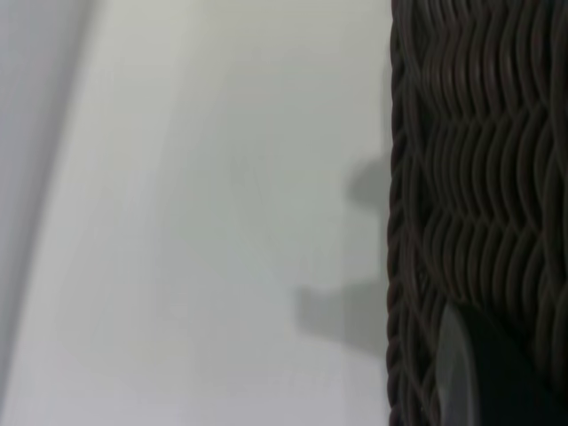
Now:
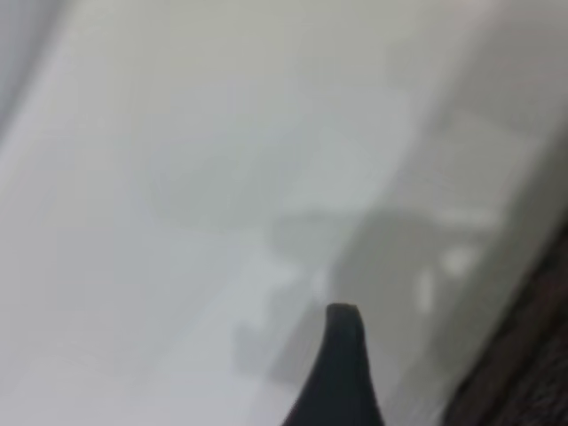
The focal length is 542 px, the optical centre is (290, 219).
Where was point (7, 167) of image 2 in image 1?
[60, 192]
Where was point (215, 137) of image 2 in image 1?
[246, 90]
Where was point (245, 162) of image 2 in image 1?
[285, 106]
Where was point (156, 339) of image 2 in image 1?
[256, 316]
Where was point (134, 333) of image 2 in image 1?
[233, 316]
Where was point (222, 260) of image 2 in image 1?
[295, 216]
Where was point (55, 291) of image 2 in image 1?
[145, 298]
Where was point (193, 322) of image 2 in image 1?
[287, 288]
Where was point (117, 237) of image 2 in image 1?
[185, 226]
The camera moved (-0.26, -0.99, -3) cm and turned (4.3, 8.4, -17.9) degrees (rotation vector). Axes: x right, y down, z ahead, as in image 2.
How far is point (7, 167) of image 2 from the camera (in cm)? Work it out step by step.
Same point in image 1: (60, 192)
Lens distortion: small
With the camera's turn undone = (60, 192) rotated by (-4.3, -8.4, 17.9) degrees = (-23, 144)
Parallax in x = -23 − 7 = -30 px
Pixels from centre = -23 − 290 = -313 px
Depth = (focal length × move right − pixels from centre × move ahead) / parallax = (542 × (-0.26) − (-313) × (-3)) / (-30) = (-140.92 − 939) / (-30) = -1079.92 / (-30) = 36.0 cm
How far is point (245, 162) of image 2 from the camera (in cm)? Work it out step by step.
Same point in image 1: (285, 106)
Lens distortion: small
With the camera's turn undone = (285, 106) rotated by (-4.3, -8.4, 17.9) degrees = (235, 138)
Parallax in y = 138 − 162 = -24 px
Pixels from centre = 138 − 219 = -81 px
Depth = (focal length × move down − pixels from centre × move ahead) / parallax = (542 × (-0.99) − (-81) × (-3)) / (-24) = (-536.58 − 243) / (-24) = -779.58 / (-24) = 32.5 cm
